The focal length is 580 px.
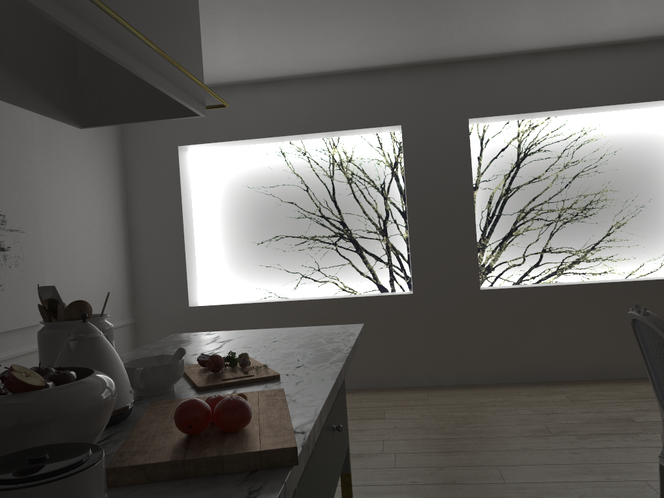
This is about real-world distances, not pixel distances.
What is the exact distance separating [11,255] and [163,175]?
1579 mm

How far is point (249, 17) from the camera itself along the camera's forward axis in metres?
3.19

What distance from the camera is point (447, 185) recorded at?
425 cm

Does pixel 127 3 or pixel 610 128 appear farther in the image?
pixel 610 128

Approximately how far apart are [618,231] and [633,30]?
4.90 feet

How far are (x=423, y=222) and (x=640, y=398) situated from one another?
181 centimetres

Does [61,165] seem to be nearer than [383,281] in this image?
Yes

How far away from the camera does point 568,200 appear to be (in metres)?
4.53

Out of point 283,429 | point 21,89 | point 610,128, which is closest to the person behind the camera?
point 283,429

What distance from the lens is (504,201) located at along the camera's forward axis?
4.59 meters

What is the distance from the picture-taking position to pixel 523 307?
418cm

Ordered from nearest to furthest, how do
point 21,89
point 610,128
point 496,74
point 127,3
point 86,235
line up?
1. point 127,3
2. point 21,89
3. point 86,235
4. point 496,74
5. point 610,128

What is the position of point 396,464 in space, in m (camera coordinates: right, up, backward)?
(0.31, -1.04, -2.78)

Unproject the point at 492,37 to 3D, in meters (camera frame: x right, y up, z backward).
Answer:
(1.06, 1.39, -3.78)

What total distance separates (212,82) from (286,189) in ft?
3.40

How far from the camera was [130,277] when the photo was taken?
14.8ft

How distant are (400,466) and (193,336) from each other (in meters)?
1.17

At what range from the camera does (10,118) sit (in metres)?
3.18

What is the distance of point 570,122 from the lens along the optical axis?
4525 millimetres

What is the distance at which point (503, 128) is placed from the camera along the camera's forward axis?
4.59 m

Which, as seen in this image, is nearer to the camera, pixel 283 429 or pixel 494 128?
pixel 283 429

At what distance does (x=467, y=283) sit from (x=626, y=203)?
1.45 metres

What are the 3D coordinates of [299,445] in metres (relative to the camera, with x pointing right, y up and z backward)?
(-0.06, -0.34, -1.00)
